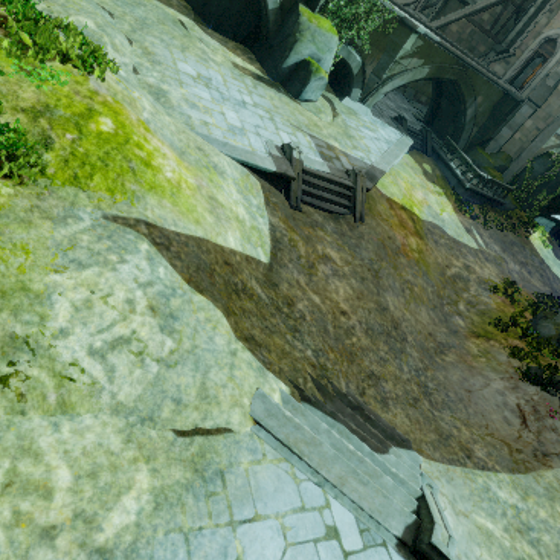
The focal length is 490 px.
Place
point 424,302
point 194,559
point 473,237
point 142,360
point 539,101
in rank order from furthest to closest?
point 539,101 → point 473,237 → point 424,302 → point 142,360 → point 194,559

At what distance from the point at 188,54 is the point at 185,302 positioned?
13.3 meters

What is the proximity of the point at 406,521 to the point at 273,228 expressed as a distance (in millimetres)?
8382

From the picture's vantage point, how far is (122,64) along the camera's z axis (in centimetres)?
1472

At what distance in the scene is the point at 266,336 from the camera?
10.5 metres

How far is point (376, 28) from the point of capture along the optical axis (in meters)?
23.1

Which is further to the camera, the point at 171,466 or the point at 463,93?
the point at 463,93

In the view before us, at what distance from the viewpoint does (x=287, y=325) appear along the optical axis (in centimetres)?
1170

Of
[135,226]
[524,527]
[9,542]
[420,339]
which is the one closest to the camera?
[9,542]

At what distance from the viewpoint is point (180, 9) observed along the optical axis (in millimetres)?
21371

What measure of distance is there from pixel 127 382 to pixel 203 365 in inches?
51.3

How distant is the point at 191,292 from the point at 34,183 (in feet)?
10.4

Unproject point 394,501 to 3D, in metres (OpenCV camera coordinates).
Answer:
(2.06, 3.92, 8.68)

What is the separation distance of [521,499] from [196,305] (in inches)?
362

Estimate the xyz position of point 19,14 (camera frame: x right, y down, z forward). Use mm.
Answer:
(-5769, -5930, 11110)

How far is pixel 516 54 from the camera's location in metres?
30.5

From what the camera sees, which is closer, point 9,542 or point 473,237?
point 9,542

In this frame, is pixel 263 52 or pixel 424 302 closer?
pixel 424 302

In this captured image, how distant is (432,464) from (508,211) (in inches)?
911

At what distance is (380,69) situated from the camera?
24566mm

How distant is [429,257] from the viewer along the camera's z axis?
2041 centimetres

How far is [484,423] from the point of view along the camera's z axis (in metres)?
13.7

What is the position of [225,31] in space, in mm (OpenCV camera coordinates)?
(-2438, -11366, 22140)
